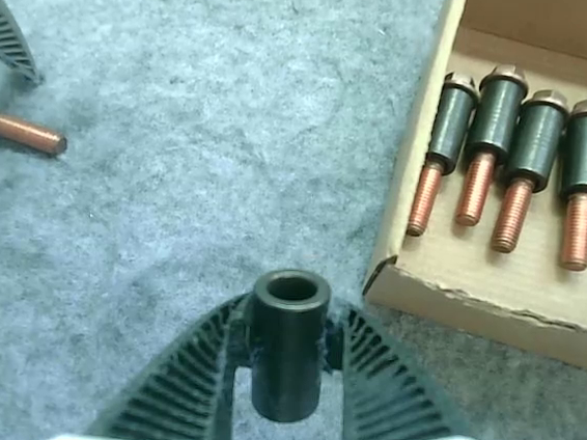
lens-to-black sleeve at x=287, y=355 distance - 11.2 cm
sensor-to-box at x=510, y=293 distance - 17.9 cm
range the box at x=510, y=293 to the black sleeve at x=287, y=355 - 10.9 cm
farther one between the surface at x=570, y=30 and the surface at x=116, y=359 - The surface at x=570, y=30
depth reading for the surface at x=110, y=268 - 18.3 cm
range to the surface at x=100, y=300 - 17.8 cm
